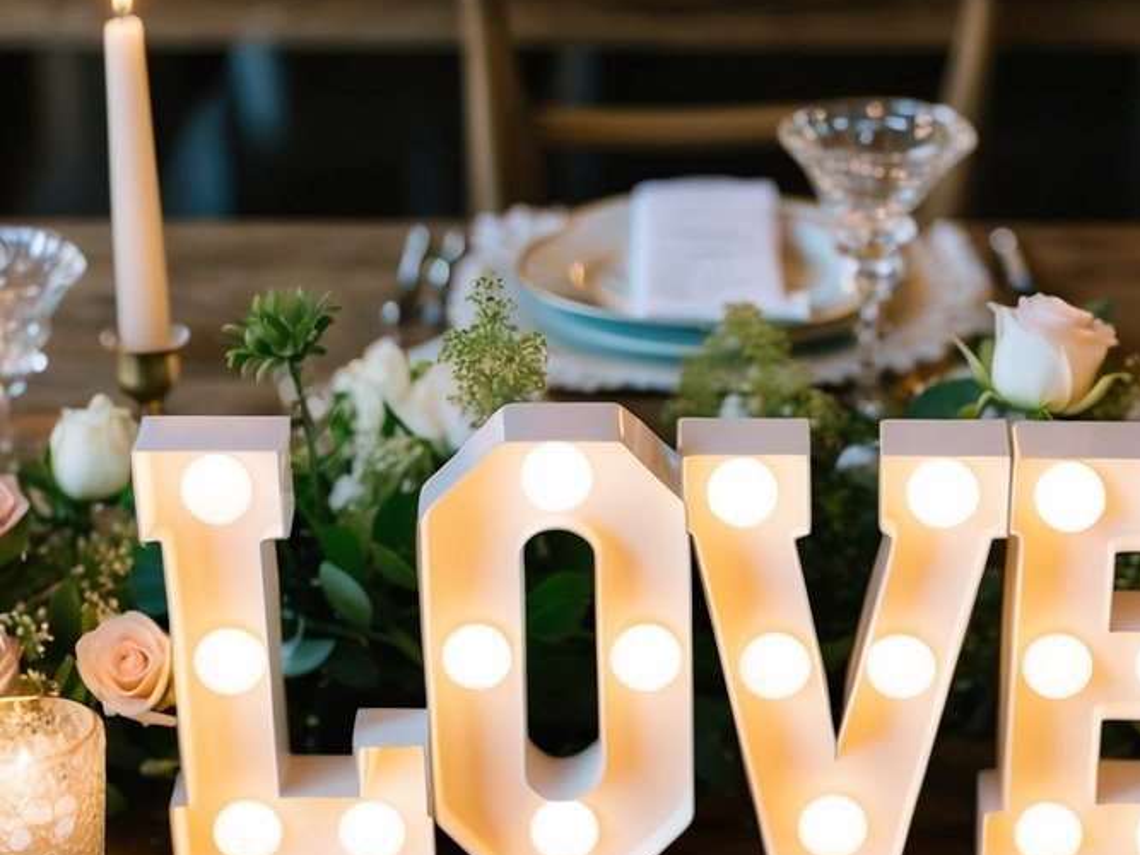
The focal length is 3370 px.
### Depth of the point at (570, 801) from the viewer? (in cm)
around 156 cm

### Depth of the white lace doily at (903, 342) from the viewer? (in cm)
around 212 cm

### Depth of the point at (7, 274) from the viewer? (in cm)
around 193 cm

